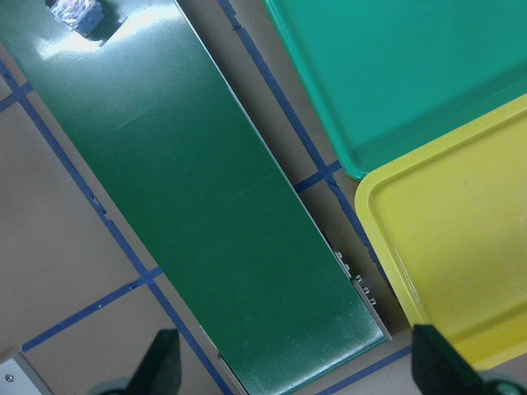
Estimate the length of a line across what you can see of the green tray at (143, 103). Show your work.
Real span ~ 14.5 cm
Opposite edges: (125, 217), (252, 128)
Span in pixels = sqrt((252 - 125)**2 + (217 - 128)**2) = 155 px
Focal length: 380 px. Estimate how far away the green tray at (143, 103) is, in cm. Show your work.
Depth = focal length * real span / span in pixels = 380 * 14.5 / 155 = 35.5 cm
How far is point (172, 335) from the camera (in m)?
0.138
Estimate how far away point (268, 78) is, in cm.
40.5
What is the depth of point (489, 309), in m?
0.445
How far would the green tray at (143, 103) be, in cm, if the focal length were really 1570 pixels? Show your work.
Depth = focal length * real span / span in pixels = 1570 * 14.5 / 155 = 146.9 cm
